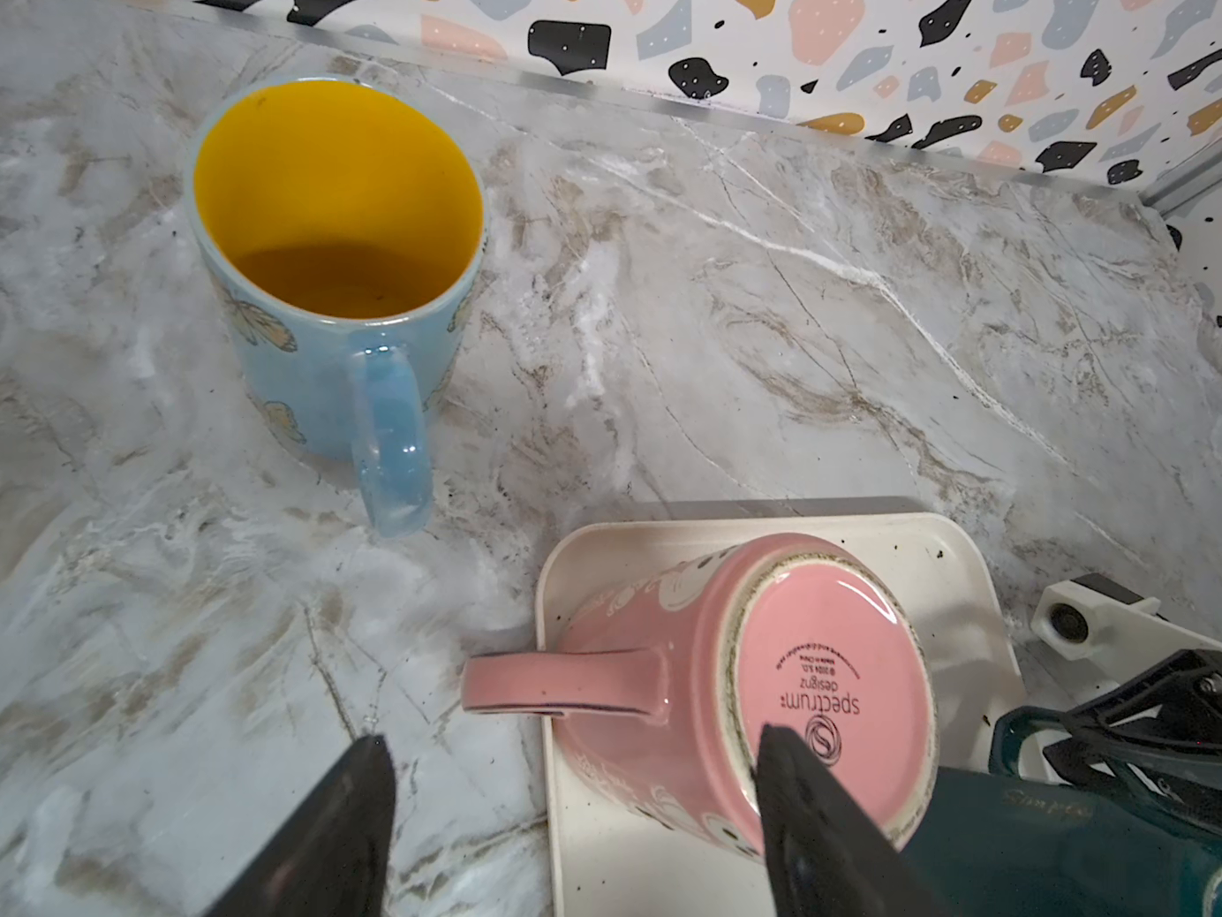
Prompt: Which way should the camera pan to bring the handle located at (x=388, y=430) to the middle of the frame: left or right?
Response: left

Prompt: For someone behind the camera facing the same way, is the handle on their left-hand side?
Response: yes

Prompt: Does dragging the mug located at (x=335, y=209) leftward take it away from the middle of the image?
Response: yes

Prompt: To retreat from the mug, should a gripper at the image's centre head right or left in the picture?
Response: right

